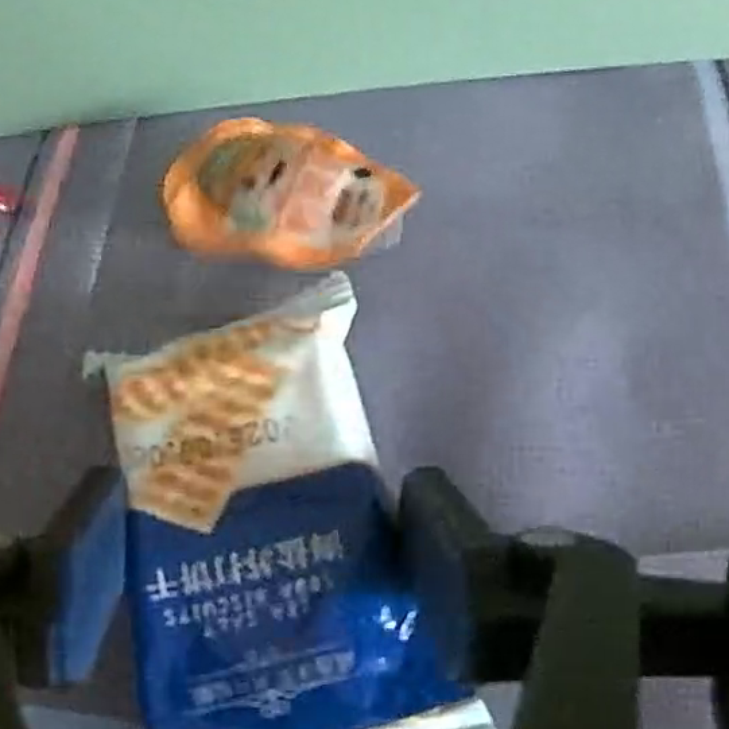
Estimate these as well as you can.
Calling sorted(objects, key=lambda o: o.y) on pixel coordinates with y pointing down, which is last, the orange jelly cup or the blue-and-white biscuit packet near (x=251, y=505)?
The blue-and-white biscuit packet
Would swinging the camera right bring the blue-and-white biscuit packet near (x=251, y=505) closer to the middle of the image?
No
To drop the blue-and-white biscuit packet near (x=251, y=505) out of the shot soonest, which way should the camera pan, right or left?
Right
